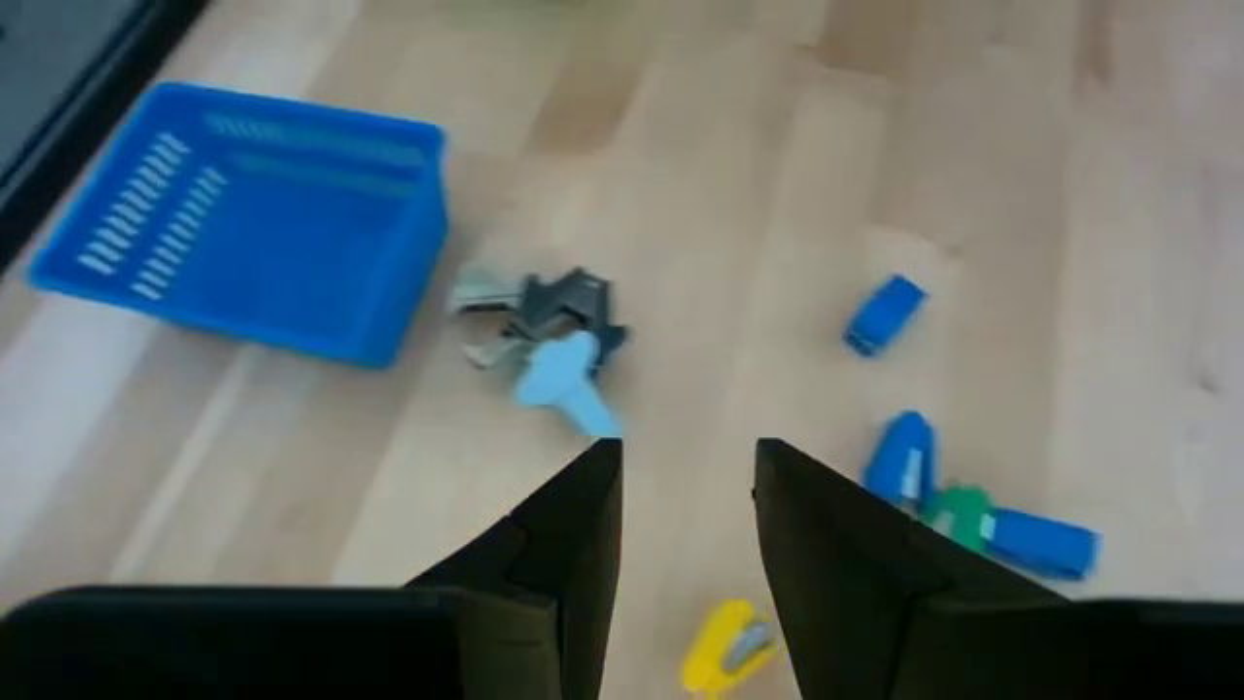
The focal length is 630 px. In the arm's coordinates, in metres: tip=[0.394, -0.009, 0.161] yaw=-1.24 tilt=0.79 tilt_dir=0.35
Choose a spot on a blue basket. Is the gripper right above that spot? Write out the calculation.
Blue basket: pixel (253, 230)
Spot straight below the gripper: (664, 575)
Gap right in the image: about -0.212 m
Gap up in the image: about 0.171 m
Image right, in the arm's axes = (cos(yaw), sin(yaw)) = (cos(-1.24), sin(-1.24)) = (0.325, -0.946)
Image up, in the arm's axes = (-sin(yaw), cos(yaw)) = (0.946, 0.325)
Move = gap right * image right + gap up * image up = -0.212 * (0.325, -0.946) + 0.171 * (0.946, 0.325) = (0.093, 0.256) m
New position = tip + move = (0.394, -0.009) + (0.093, 0.256) = (0.487, 0.247) m
Distance to move = sqrt(0.093^2 + 0.256^2) = 0.272 m
Lined up (within 0.02 m)? 0.272 >= 0.02, so no
